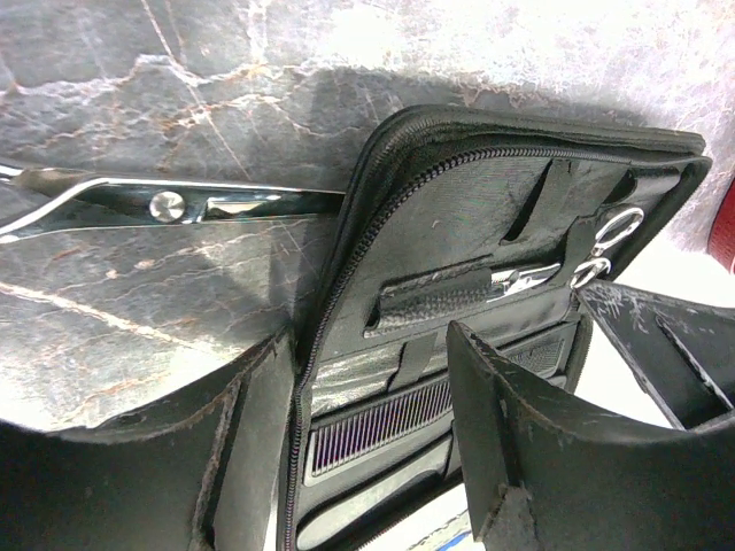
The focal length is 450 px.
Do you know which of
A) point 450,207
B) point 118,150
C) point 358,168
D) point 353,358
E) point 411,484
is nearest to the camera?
point 118,150

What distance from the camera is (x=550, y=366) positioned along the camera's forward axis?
0.289 metres

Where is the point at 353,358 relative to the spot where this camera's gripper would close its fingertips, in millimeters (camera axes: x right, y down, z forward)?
(-6, 11, 17)

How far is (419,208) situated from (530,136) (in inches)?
1.69

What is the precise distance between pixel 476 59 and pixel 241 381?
0.111 m

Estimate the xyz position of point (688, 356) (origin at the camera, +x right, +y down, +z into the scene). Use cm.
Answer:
(14.5, 3.6, 20.5)

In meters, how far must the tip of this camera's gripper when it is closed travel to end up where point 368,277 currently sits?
0.022

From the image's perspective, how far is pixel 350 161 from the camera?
0.416 ft

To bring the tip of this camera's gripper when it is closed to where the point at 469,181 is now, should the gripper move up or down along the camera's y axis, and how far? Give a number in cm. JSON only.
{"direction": "up", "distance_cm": 4.6}

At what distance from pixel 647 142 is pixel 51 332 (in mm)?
217

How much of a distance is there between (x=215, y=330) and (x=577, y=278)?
7.15 inches

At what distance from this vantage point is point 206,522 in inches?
2.91

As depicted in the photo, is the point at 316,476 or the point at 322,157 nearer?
the point at 322,157

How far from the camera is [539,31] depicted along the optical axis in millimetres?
141

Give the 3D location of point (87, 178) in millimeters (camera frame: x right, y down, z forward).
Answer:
(-58, -20, 90)

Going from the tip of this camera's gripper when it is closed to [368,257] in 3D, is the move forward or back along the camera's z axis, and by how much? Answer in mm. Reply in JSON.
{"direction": "back", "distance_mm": 22}

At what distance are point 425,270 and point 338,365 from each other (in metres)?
0.047

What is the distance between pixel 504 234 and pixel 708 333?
0.120 meters

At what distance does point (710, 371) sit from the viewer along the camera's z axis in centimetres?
20.1

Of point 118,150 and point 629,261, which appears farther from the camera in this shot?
point 629,261

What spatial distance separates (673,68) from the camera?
7.96 inches

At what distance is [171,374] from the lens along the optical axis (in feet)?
0.432

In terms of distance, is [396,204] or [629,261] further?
[629,261]

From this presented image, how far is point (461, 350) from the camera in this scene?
12.2cm

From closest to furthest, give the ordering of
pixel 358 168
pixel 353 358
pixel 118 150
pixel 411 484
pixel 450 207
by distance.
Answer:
pixel 118 150 < pixel 358 168 < pixel 450 207 < pixel 353 358 < pixel 411 484

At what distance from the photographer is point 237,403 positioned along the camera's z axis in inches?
3.56

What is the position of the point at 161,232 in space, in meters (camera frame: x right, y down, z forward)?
(-0.050, -0.011, 0.106)
